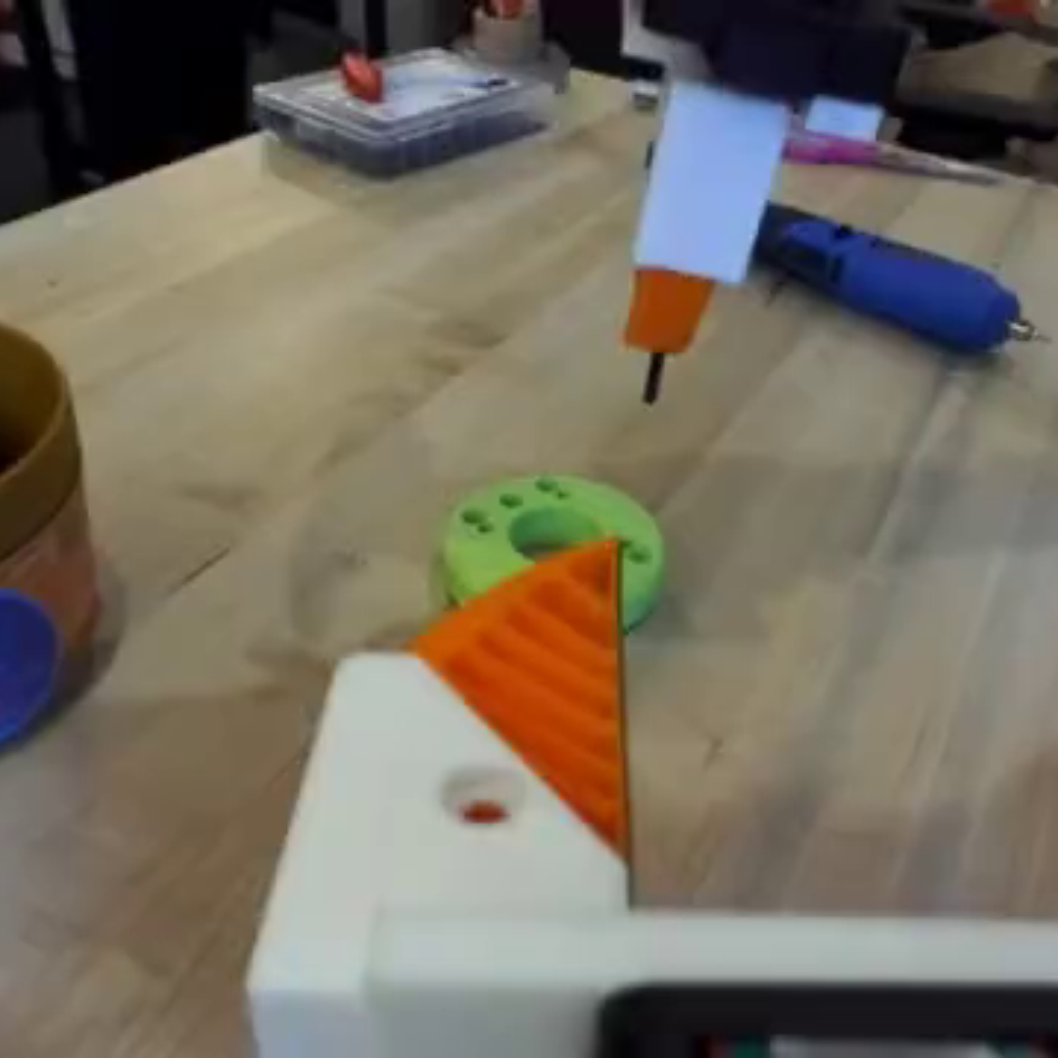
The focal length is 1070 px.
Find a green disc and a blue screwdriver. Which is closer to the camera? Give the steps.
Green disc: pixel (521, 518), depth ≈ 43.2 cm
Blue screwdriver: pixel (912, 289), depth ≈ 62.2 cm
Depths: 43.2 < 62.2
Answer: green disc
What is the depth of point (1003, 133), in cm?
139.7
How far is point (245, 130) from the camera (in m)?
2.537
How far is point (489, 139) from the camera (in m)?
0.830
